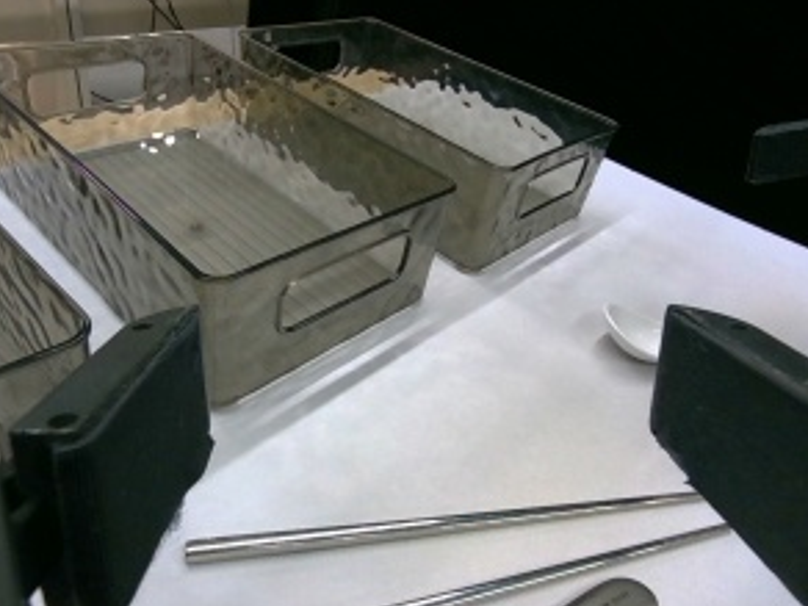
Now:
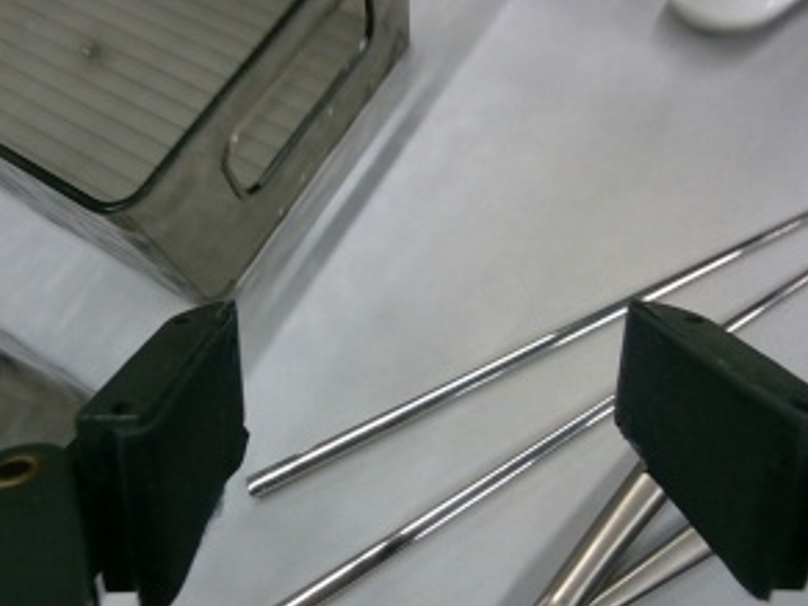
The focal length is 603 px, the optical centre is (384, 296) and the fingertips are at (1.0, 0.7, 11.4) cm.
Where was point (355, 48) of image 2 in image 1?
[387, 276]
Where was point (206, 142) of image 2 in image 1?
[279, 273]
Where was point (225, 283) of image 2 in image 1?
[231, 396]
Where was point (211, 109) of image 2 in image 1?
[293, 252]
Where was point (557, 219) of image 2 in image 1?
[499, 439]
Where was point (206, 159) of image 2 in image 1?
[274, 284]
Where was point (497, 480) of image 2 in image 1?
out of view
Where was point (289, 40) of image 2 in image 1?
[352, 242]
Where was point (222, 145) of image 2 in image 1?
[285, 284]
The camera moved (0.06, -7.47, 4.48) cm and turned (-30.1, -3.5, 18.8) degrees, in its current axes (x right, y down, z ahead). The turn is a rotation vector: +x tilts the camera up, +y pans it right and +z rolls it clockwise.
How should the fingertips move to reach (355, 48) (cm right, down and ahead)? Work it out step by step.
Match in image 1: (387, 276)
Lens distortion: small
With the camera's turn undone = (387, 276) rotated by (30.1, 3.5, -18.8) degrees = (361, -81)
Shift in y = -81 − 48 = -129 px
Pixels from centre = -81 − 296 = -377 px
Depth = (focal length × move down − pixels from centre × move ahead) / shift = (603 × (-7.47) − (-377) × 4.48) / (-129) = (-4504.41 − (-1688.96)) / (-129) = -2815.45 / (-129) = 21.8 cm
Right of the camera = (x − centre x) × depth / focal length = (355 − 384) × 21.8 / 603 = -1.0 cm
Down from the camera = (y − centre y) × depth / focal length = (48 − 296) × 21.8 / 603 = -9.0 cm
From the fingertips = (right, down, depth) − fingertips = (-1.0, -9.0, 21.8) − (1.0, 0.7, 11.4) = (-2.0, -9.7, 10.4) cm
Between the fingers? no
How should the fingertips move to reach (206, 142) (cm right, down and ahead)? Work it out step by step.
Match in image 1: (279, 273)
Lens distortion: small
With the camera's turn undone = (279, 273) rotated by (30.1, 3.5, -18.8) degrees = (243, -38)
Shift in y = -38 − 142 = -180 px
Pixels from centre = -38 − 296 = -334 px
Depth = (focal length × move down − pixels from centre × move ahead) / shift = (603 × (-7.47) − (-334) × 4.48) / (-180) = (-4504.41 − (-1496.32)) / (-180) = -3008.09 / (-180) = 16.7 cm
Right of the camera = (x − centre x) × depth / focal length = (206 − 384) × 16.7 / 603 = -4.9 cm
Down from the camera = (y − centre y) × depth / focal length = (142 − 296) × 16.7 / 603 = -4.3 cm
From the fingertips = (right, down, depth) − fingertips = (-4.9, -4.3, 16.7) − (1.0, 0.7, 11.4) = (-5.9, -5.0, 5.3) cm
Between the fingers? no
